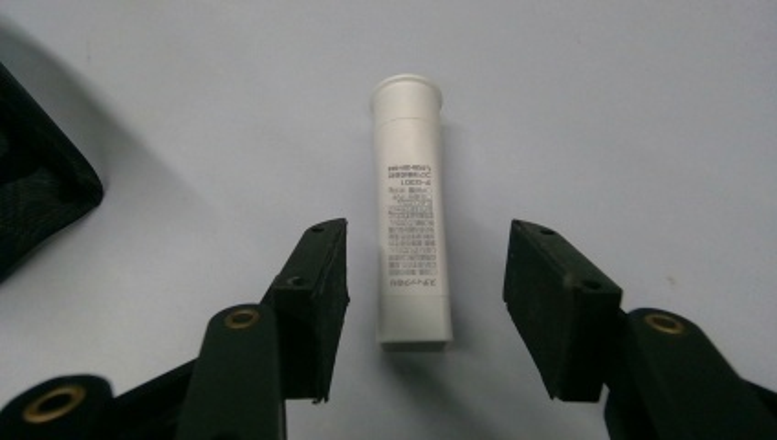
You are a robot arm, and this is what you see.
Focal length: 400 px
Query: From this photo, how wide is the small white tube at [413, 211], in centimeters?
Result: roughly 1.9 cm
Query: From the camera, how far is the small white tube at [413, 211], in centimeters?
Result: roughly 11.6 cm
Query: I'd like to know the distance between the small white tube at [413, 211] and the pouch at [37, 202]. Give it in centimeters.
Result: roughly 12.2 cm
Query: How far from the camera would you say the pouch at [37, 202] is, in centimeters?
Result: roughly 12.9 cm
